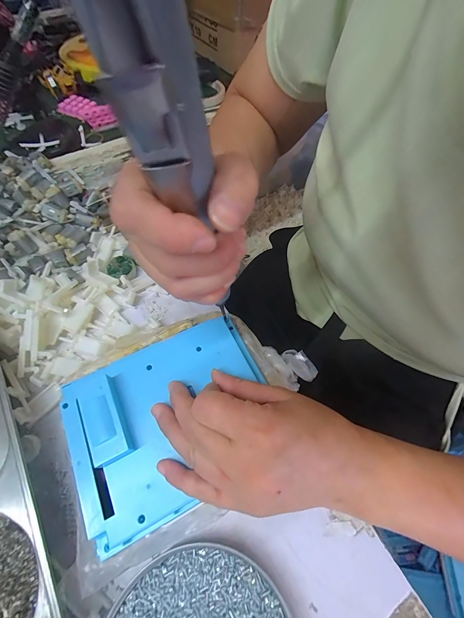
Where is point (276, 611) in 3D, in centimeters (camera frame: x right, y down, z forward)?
(3.2, 22.1, 20.1)

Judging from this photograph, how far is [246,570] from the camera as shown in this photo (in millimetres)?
209

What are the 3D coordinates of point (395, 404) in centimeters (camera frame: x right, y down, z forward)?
(22.1, 12.9, 37.1)

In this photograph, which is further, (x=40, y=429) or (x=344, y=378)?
(x=344, y=378)

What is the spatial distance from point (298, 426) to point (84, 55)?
76.3 cm

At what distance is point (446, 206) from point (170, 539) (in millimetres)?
293

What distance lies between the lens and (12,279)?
0.30 meters

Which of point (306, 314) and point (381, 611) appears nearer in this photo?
point (381, 611)

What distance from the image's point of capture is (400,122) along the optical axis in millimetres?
172

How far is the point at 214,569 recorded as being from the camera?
0.21m

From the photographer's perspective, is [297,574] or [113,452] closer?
[113,452]

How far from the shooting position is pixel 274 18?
0.23 m

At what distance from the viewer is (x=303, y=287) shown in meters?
0.38

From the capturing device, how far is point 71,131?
43.4cm

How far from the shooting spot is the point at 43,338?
0.948ft

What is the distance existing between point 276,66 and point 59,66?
0.51 meters

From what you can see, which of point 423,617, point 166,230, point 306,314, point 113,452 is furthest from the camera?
point 306,314

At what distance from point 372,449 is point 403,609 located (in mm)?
156

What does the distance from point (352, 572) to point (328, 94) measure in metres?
0.39

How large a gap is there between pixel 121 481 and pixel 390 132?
0.30 metres

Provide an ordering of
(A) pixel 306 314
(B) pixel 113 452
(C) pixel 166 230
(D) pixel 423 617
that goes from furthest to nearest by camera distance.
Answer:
(A) pixel 306 314 → (D) pixel 423 617 → (B) pixel 113 452 → (C) pixel 166 230

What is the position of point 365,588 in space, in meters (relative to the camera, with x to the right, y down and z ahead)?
(0.107, 0.223, 0.219)

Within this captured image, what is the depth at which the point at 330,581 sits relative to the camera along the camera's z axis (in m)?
0.22
